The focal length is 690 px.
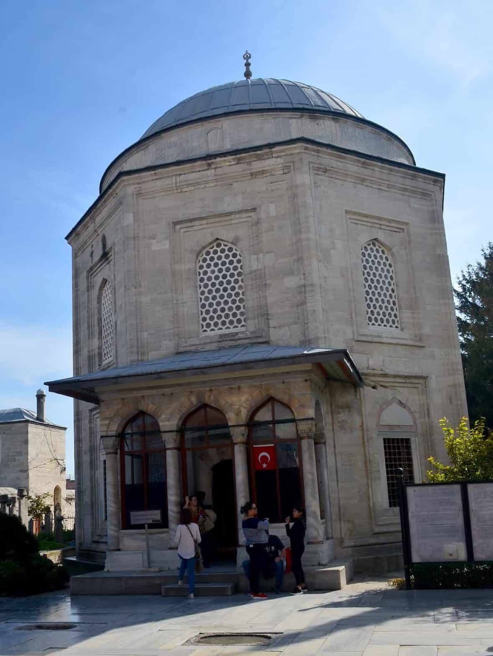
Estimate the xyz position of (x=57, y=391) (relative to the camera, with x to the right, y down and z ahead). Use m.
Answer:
(-3.77, 1.27, 13.73)

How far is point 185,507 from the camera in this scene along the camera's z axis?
491 inches

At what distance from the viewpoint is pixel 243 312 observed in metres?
15.3

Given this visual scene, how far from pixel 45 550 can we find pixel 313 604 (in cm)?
1518

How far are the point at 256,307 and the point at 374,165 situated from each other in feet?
15.0

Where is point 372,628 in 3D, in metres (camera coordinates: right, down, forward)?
(1.46, 3.48, 8.00)

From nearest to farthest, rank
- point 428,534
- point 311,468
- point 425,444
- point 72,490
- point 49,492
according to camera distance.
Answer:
point 428,534
point 311,468
point 425,444
point 49,492
point 72,490

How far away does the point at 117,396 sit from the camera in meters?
13.7

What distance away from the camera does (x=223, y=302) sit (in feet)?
50.7

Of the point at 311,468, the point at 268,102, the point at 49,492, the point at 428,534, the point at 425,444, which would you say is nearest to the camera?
the point at 428,534

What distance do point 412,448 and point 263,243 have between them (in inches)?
223

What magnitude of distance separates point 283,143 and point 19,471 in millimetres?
29217

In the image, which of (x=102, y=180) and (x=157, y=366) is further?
(x=102, y=180)

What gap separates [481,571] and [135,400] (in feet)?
22.8

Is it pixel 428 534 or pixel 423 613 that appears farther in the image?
pixel 428 534

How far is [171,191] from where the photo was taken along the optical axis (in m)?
16.1

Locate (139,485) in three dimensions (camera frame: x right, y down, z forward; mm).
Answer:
(-2150, 3161, 13859)

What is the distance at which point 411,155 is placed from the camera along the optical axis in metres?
19.9

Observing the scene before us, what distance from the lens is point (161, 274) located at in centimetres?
1574

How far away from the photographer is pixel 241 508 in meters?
11.8

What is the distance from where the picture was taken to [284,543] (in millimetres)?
12375

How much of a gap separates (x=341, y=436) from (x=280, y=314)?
9.46 ft
